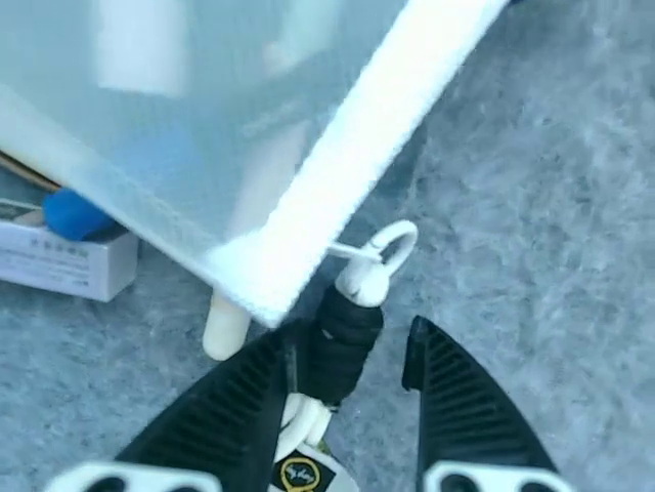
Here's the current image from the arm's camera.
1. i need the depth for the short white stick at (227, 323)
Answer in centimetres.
12.3 cm
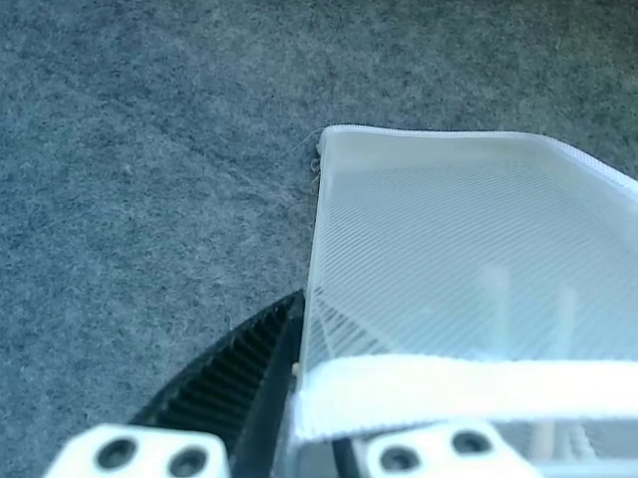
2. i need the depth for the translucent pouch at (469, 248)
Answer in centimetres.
23.7 cm
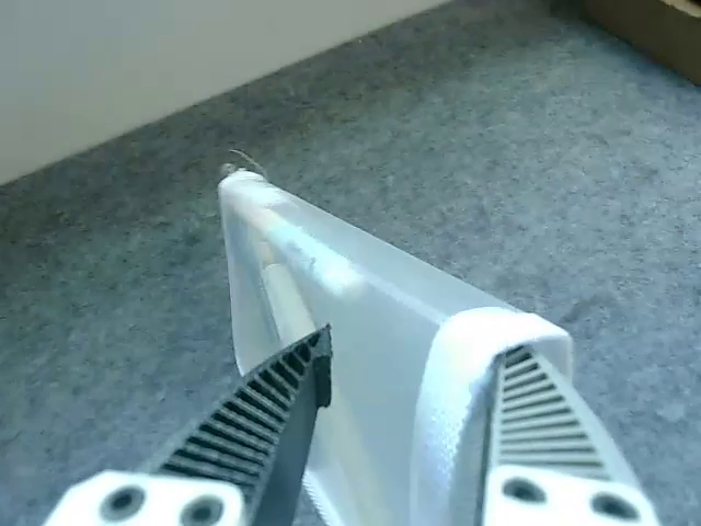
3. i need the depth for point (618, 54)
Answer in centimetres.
46.0 cm
